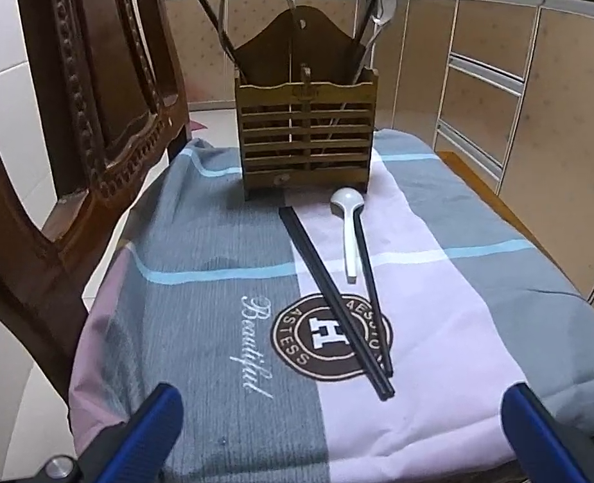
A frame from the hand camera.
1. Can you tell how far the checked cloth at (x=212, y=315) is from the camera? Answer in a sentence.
In camera coordinates, the checked cloth at (x=212, y=315) has a depth of 0.278m.
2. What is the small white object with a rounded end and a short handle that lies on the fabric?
A white spoon.
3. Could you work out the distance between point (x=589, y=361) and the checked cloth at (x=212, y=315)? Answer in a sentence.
The checked cloth at (x=212, y=315) lies at a distance from point (x=589, y=361) of about 0.278m.
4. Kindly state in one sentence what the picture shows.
The picture shows a slatted utensil holder, dark chopsticks and a white spoon on a cloth-covered surface beside a carved wooden chair back.
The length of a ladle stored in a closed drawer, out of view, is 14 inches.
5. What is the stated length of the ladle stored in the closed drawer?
14 inches.
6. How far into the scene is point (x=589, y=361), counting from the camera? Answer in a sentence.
The distance from the camera to point (x=589, y=361) is 0.214m.
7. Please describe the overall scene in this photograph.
A chair with a carved dark wooden back is covered with a grey and pale pink cloth that has light blue and white stripes and a round printed emblem. A slatted brown holder containing utensils stands towards the back of the cloth, with a white spoon and dark chopsticks lying in front of it. Cabinets with a speckled tan finish are visible behind, and blue and black gripper parts appear at the lower edges.
